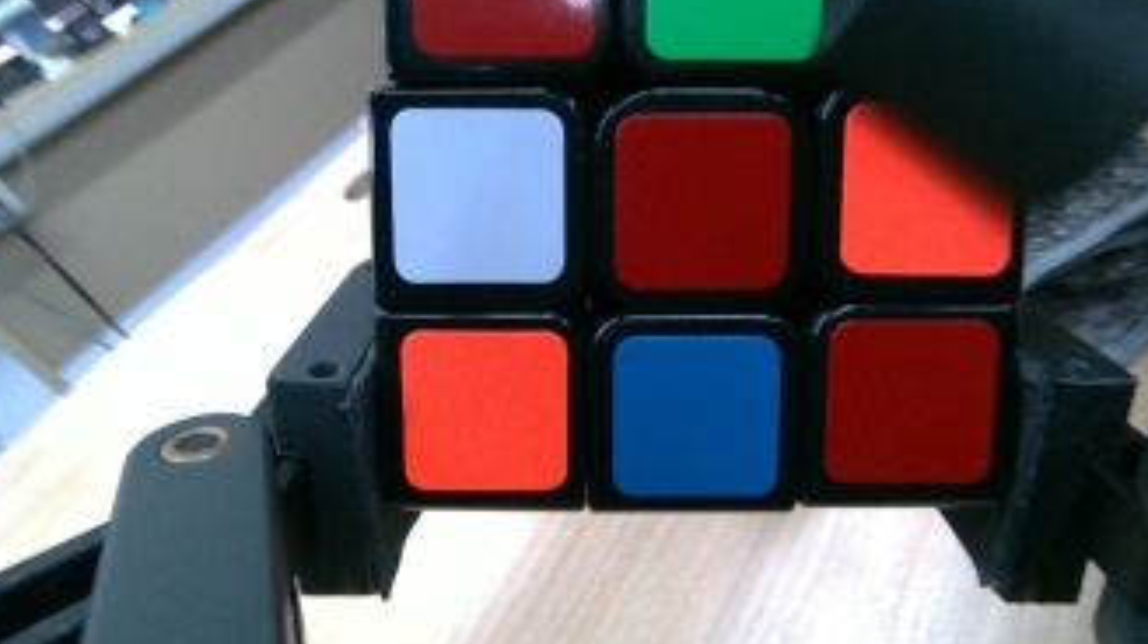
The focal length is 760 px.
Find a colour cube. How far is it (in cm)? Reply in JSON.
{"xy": [698, 260], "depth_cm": 7.6}
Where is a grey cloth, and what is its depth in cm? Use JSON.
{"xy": [1114, 232], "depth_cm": 18.4}
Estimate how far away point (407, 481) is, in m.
0.08
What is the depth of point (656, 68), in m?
0.07
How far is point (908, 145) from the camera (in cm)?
7.2
